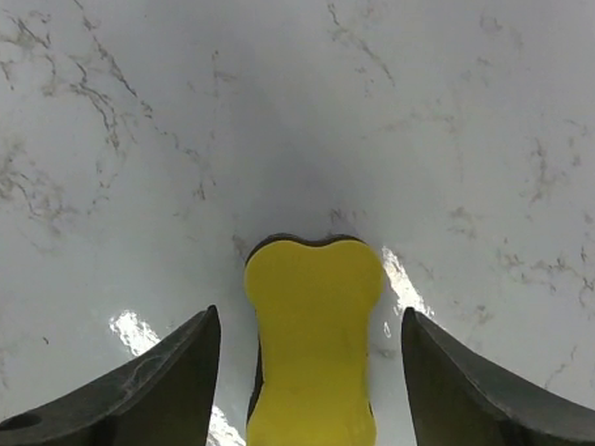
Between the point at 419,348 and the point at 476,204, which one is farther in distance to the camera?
the point at 476,204

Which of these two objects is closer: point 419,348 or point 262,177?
point 419,348

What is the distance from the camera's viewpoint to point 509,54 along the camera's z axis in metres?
0.156

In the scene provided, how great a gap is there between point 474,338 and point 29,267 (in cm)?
14.5

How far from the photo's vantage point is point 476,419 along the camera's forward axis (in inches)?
3.10

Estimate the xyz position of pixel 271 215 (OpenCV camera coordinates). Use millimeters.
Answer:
(-8, -2, 160)

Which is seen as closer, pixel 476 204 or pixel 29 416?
pixel 29 416

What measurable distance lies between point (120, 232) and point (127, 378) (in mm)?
74

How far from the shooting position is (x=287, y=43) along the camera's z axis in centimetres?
15.4

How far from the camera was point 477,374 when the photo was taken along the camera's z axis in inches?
3.70

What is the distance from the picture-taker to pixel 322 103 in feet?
0.513

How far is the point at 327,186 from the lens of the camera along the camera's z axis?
0.160 metres

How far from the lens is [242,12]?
0.152 meters

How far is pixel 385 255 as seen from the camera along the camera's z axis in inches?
6.42

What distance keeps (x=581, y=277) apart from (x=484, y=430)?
114 mm

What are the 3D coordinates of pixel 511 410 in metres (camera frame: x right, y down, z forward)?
(0.033, 0.029, 0.076)

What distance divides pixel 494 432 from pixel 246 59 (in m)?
0.122

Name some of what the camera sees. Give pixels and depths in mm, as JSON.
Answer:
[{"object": "eraser", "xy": [310, 382], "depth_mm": 147}]
